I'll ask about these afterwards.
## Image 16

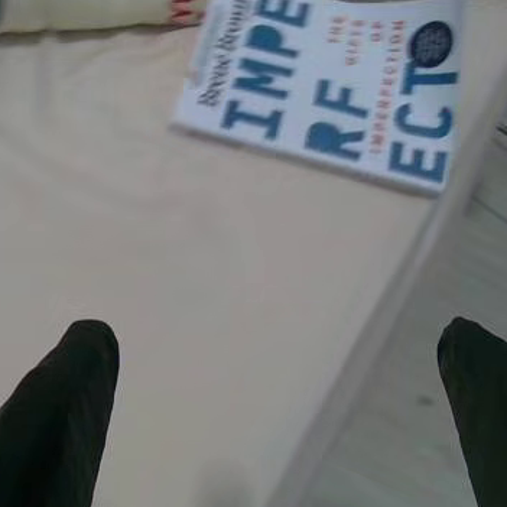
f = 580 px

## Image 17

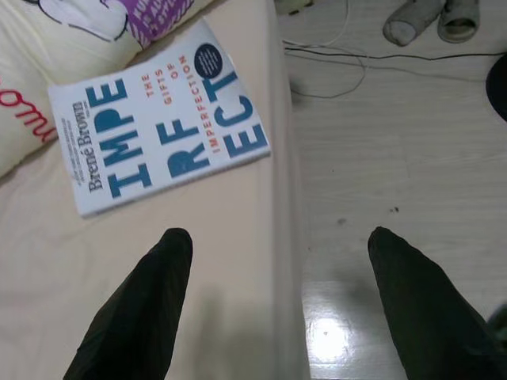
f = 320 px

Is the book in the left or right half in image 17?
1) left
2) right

1) left

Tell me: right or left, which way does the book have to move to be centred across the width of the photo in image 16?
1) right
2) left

2) left

